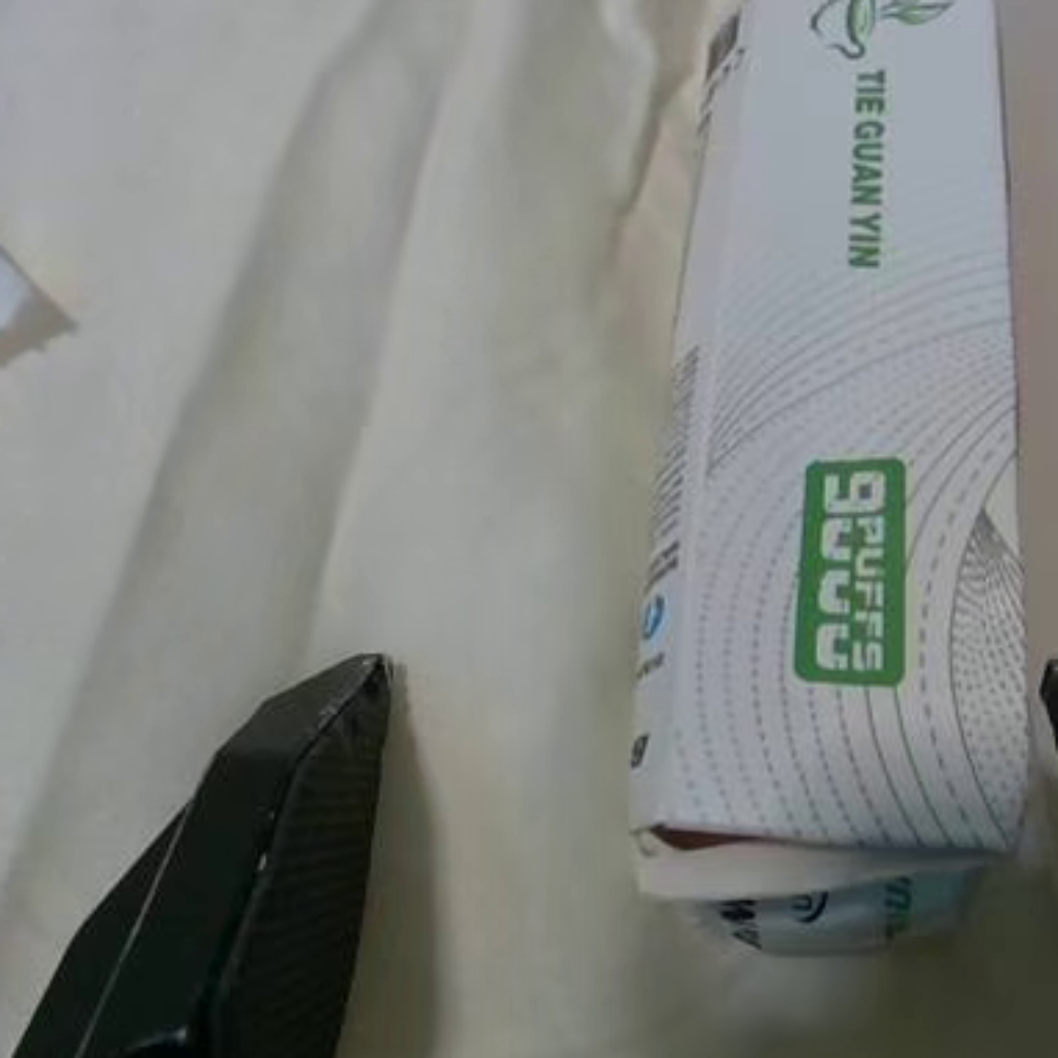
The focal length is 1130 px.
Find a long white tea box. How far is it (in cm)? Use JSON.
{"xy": [851, 447], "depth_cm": 10.6}
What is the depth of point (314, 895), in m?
0.08
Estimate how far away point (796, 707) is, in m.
0.09
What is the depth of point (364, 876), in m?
0.09
